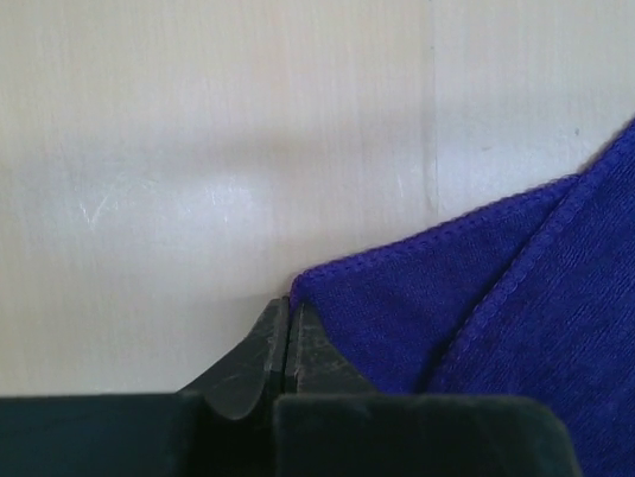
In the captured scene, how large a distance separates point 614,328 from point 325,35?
13.0 cm

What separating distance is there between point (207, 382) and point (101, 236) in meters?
0.088

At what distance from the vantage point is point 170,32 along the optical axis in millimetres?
144

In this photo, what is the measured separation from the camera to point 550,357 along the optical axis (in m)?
0.148

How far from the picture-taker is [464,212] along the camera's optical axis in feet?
0.491

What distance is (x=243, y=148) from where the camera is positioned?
147 millimetres

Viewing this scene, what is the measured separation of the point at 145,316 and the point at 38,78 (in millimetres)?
81

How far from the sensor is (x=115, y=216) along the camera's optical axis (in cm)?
14.8

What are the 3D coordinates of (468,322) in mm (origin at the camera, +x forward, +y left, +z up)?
(147, -48, -27)

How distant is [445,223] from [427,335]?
36mm

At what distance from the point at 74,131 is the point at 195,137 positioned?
3.8 cm

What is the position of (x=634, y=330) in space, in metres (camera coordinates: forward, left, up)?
(0.147, -0.101, -0.029)

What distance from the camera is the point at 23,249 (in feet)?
0.489

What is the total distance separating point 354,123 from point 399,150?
1.6 centimetres

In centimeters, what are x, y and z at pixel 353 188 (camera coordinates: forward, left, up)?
(14.9, -1.1, 1.6)

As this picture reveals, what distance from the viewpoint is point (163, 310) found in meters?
0.152

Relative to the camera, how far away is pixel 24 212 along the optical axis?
14.8 centimetres

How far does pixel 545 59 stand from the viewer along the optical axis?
146 millimetres
